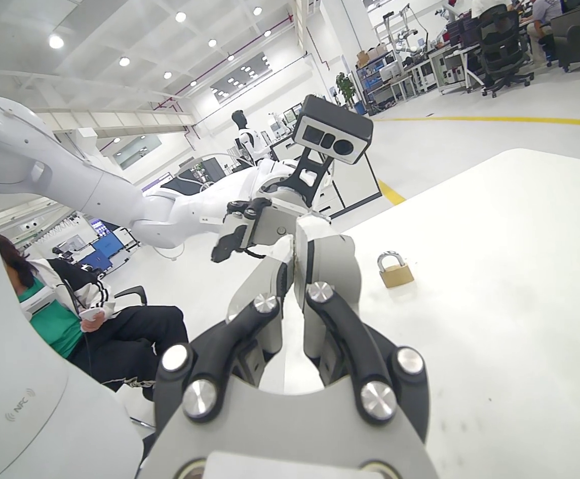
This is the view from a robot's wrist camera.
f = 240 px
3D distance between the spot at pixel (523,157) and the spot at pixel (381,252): 36 cm
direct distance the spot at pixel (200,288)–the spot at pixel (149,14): 411 cm
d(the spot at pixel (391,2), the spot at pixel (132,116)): 601 cm
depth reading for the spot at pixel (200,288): 249 cm
